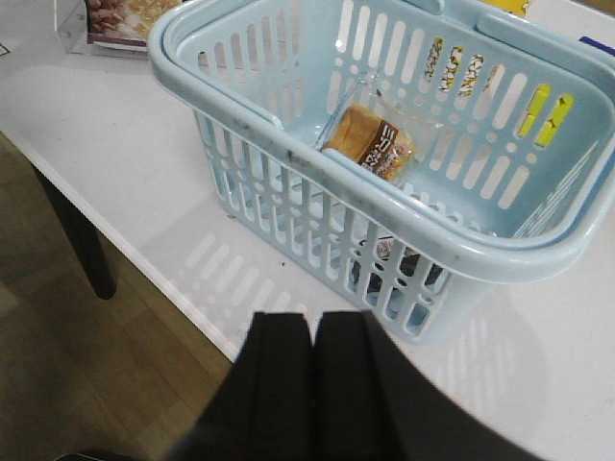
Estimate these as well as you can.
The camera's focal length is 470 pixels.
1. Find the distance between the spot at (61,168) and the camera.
Roughly 19.9 inches.
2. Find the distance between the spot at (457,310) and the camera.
Roughly 12.6 inches.
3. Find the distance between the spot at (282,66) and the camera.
Roughly 18.3 inches.
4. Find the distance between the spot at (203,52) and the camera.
Roughly 15.4 inches.
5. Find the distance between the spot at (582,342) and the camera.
Roughly 16.1 inches.
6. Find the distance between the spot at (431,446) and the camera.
Roughly 2.6 inches.
